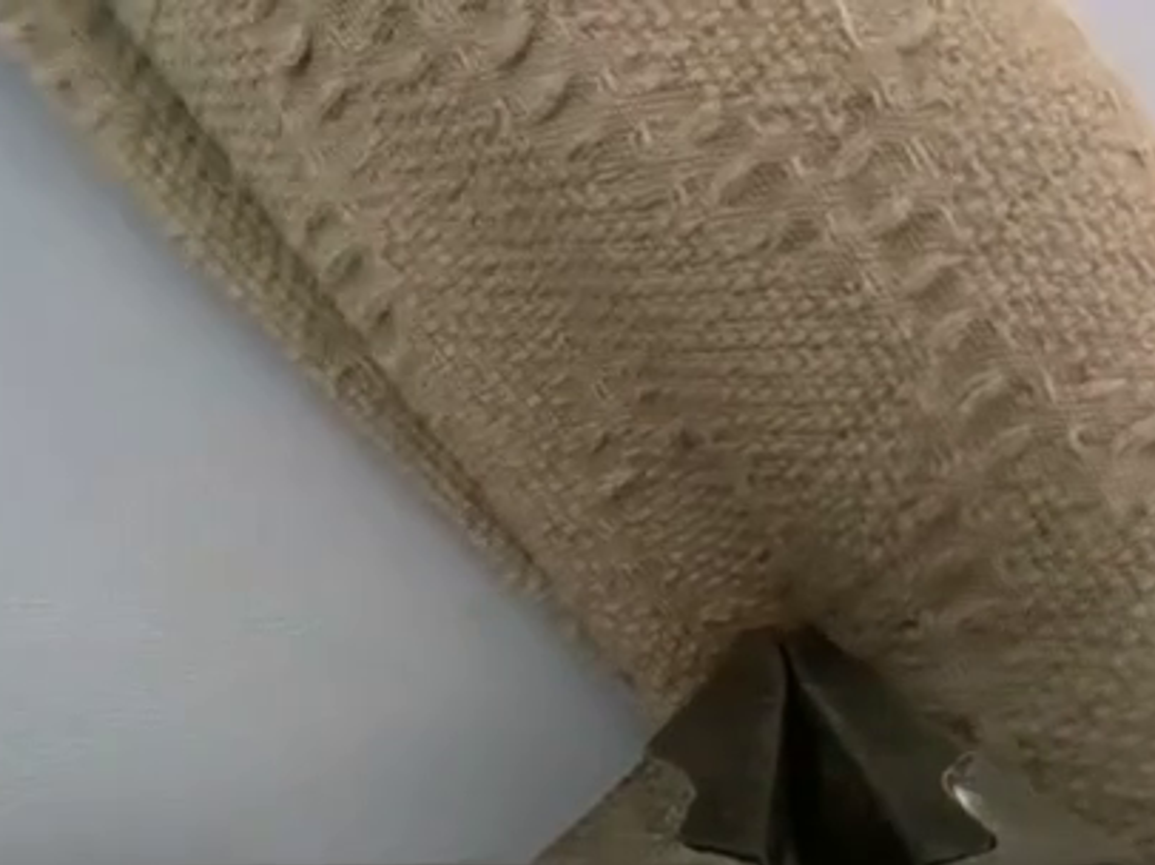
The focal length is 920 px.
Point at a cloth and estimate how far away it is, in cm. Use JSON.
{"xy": [820, 342], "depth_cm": 9.4}
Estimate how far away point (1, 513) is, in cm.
9.6
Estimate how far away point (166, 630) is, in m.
0.099
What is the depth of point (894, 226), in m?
0.092
